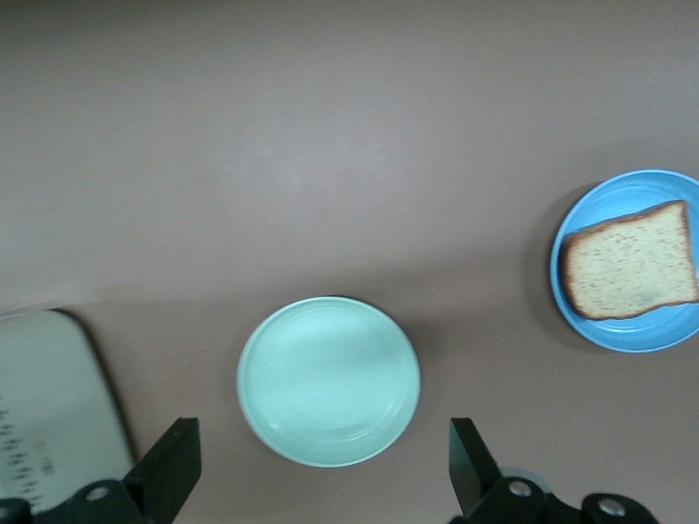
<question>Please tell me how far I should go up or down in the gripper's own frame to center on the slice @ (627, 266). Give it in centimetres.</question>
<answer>3.7 cm up.</answer>
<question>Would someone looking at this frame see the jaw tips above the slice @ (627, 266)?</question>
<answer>No.</answer>
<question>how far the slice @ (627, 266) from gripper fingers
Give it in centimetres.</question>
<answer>42.4 cm.</answer>
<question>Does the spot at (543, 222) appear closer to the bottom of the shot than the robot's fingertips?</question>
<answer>No.</answer>
